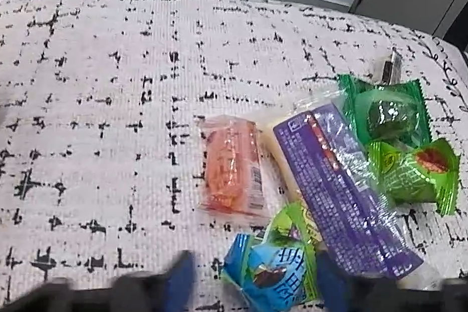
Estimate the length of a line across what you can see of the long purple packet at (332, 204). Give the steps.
Real size ≈ 3.1 cm
Opposite edges: (312, 215), (368, 185)
Apparent size = √((368 - 312)² + (215 - 185)²) = 64 px
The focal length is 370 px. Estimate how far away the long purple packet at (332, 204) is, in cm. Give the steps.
Distance from the camera = focal length · real size / apparent size = 370 · 3.1 / 64 = 17.9 cm
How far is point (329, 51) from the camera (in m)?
0.293
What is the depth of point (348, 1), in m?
1.330
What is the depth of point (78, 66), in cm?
22.9
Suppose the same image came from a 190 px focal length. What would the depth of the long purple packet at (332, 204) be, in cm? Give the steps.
Distance from the camera = focal length · real size / apparent size = 190 · 3.1 / 64 = 9.2 cm
